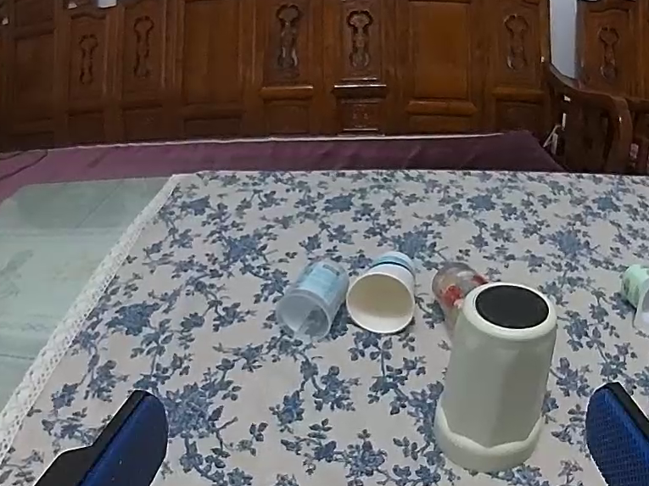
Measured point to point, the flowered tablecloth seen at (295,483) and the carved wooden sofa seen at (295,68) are 54.6 in apart.
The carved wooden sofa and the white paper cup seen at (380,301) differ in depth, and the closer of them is the white paper cup.
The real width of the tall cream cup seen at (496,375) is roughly 3.0 in.
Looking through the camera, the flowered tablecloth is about 14.8 in away.
